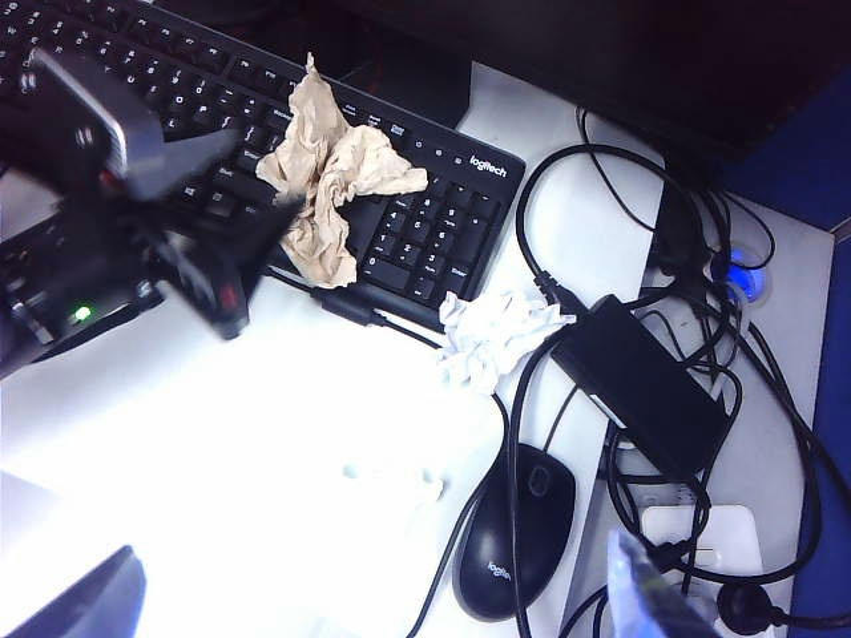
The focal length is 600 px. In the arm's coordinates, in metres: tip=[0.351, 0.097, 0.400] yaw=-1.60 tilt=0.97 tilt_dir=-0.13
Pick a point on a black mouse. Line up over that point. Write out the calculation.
Black mouse: pixel (517, 531)
Going straight down, the gripper lands at: (352, 574)
Gap right in the picture ≈ 0.095 m
Gap up in the picture ≈ 0.025 m
Picture right, in the arm's axes = (cos(yaw), sin(yaw)) = (cos(-1.60), sin(-1.60)) = (-0.029, -1.000)
Picture up, in the arm's axes = (-sin(yaw), cos(yaw)) = (1.000, -0.029)
Move = gap right × picture right + gap up × picture up = 0.095 × (-0.029, -1.000) + 0.025 × (1.000, -0.029) = (0.022, -0.096) m
Target = tip + move = (0.351, 0.097) + (0.022, -0.096) = (0.373, 0.001) m
Distance to move = √(0.022² + (-0.096)²) = 0.098 m
Lined up before moving (within 0.02 m)? 0.098 ≥ 0.02, so no
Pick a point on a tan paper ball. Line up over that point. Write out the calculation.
Tan paper ball: pixel (330, 174)
Going straight down, the gripper lands at: (352, 574)
Gap right in the picture ≈ -0.033 m
Gap up in the picture ≈ 0.244 m
Picture right, in the arm's axes = (cos(yaw), sin(yaw)) = (cos(-1.60), sin(-1.60)) = (-0.029, -1.000)
Picture up, in the arm's axes = (-sin(yaw), cos(yaw)) = (1.000, -0.029)
Move = gap right × picture right + gap up × picture up = -0.033 × (-0.029, -1.000) + 0.244 × (1.000, -0.029) = (0.245, 0.026) m
Target = tip + move = (0.351, 0.097) + (0.245, 0.026) = (0.596, 0.123) m
Distance to move = √(0.245² + 0.026²) = 0.246 m
Lined up before moving (within 0.02 m)? 0.246 ≥ 0.02, so no
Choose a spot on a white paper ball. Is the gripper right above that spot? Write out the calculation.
White paper ball: pixel (495, 334)
Going straight down, the gripper lands at: (352, 574)
Gap right in the picture ≈ 0.085 m
Gap up in the picture ≈ 0.150 m
Picture right, in the arm's axes = (cos(yaw), sin(yaw)) = (cos(-1.60), sin(-1.60)) = (-0.029, -1.000)
Picture up, in the arm's axes = (-sin(yaw), cos(yaw)) = (1.000, -0.029)
Move = gap right × picture right + gap up × picture up = 0.085 × (-0.029, -1.000) + 0.150 × (1.000, -0.029) = (0.148, -0.089) m
Target = tip + move = (0.351, 0.097) + (0.148, -0.089) = (0.499, 0.008) m
Distance to move = √(0.148² + (-0.089)²) = 0.173 m
Lined up (within 0.02 m)? 0.173 ≥ 0.02, so no
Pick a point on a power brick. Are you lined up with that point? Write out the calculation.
Power brick: pixel (641, 386)
Going straight down, the gripper lands at: (352, 574)
Gap right in the picture ≈ 0.193 m
Gap up in the picture ≈ 0.126 m
Picture right, in the arm's axes = (cos(yaw), sin(yaw)) = (cos(-1.60), sin(-1.60)) = (-0.029, -1.000)
Picture up, in the arm's axes = (-sin(yaw), cos(yaw)) = (1.000, -0.029)
Move = gap right × picture right + gap up × picture up = 0.193 × (-0.029, -1.000) + 0.126 × (1.000, -0.029) = (0.120, -0.197) m
Target = tip + move = (0.351, 0.097) + (0.120, -0.197) = (0.471, -0.100) m
Distance to move = √(0.120² + (-0.197)²) = 0.231 m
Lined up (within 0.02 m)? 0.231 ≥ 0.02, so no
